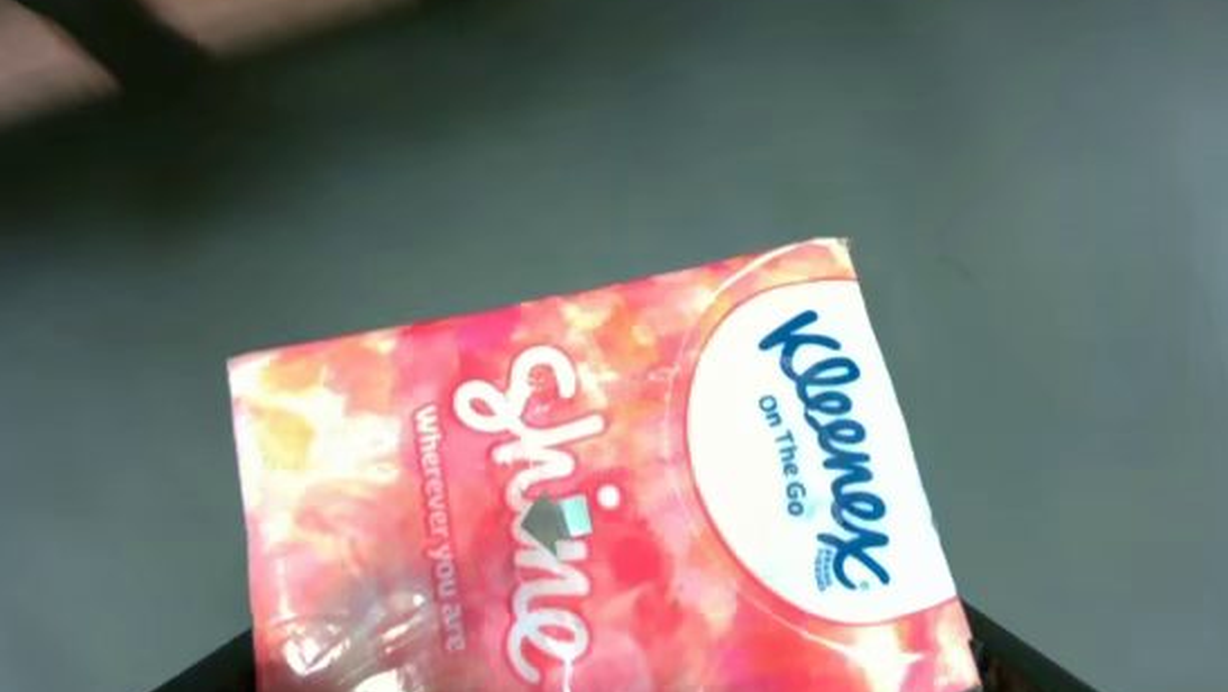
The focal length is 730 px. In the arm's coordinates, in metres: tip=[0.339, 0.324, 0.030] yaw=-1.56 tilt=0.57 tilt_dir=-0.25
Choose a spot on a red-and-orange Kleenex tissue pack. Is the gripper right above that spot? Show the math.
Red-and-orange Kleenex tissue pack: at (600, 569)
Where the gripper would land: (622, 630)
Error right in the image ~ -0.006 m
Error up in the image ~ 0.012 m
Image right, in the arm's axes = (cos(yaw), sin(yaw)) = (cos(-1.56), sin(-1.56)) = (0.011, -1.000)
Image up, in the arm's axes = (-sin(yaw), cos(yaw)) = (1.000, 0.011)
Move = error right * image right + error up * image up = -0.006 * (0.011, -1.000) + 0.012 * (1.000, 0.011) = (0.012, 0.006) m
New position = tip + move = (0.339, 0.324) + (0.012, 0.006) = (0.351, 0.330) m
Length of the move = sqrt(0.012**2 + 0.006**2) = 0.013 m
Lined up (within 0.02 m)? 0.013 < 0.02, so yes
